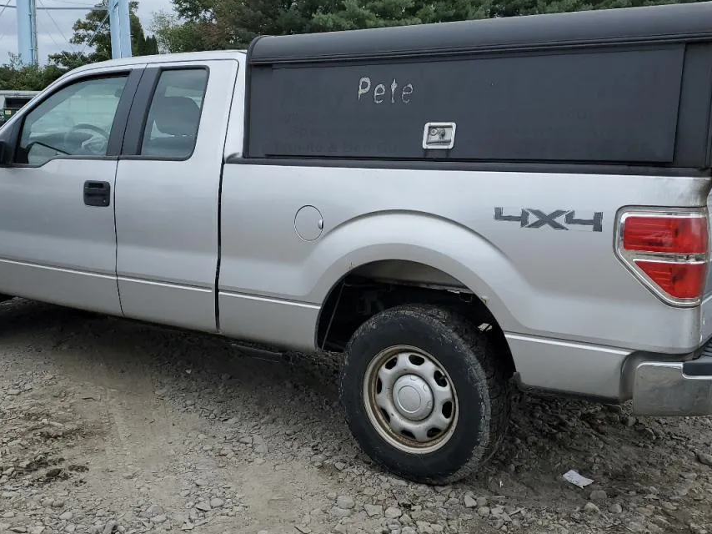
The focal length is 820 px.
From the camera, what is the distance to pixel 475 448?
11.7ft

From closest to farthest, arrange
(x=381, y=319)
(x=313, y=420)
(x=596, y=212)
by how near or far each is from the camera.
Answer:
(x=596, y=212)
(x=381, y=319)
(x=313, y=420)

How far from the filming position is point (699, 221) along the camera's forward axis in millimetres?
2992

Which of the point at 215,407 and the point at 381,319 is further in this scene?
the point at 215,407

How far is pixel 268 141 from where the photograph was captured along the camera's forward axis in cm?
408

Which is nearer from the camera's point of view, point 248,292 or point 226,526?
point 226,526

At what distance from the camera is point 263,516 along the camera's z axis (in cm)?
358

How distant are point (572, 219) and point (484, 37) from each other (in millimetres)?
895

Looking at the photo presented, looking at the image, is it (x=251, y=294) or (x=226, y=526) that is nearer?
(x=226, y=526)

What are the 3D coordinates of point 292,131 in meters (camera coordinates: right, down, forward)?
(-0.31, -0.66, 4.01)

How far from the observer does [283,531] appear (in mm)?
3447

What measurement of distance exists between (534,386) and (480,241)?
25.5 inches

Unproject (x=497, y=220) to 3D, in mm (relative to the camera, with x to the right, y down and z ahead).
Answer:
(577, -189, 3356)

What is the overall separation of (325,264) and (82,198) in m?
1.74

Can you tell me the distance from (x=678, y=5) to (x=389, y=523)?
7.85 ft

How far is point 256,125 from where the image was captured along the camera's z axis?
4127 millimetres

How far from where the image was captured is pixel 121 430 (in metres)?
4.45

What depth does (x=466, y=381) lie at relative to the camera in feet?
11.6

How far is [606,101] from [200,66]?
2.24 m

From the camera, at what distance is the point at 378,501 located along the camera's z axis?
370 centimetres

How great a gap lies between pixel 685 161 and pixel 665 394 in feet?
2.92

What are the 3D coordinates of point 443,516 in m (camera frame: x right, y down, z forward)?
(0.38, 1.08, 3.58)

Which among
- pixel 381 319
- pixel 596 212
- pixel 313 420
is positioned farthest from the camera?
pixel 313 420
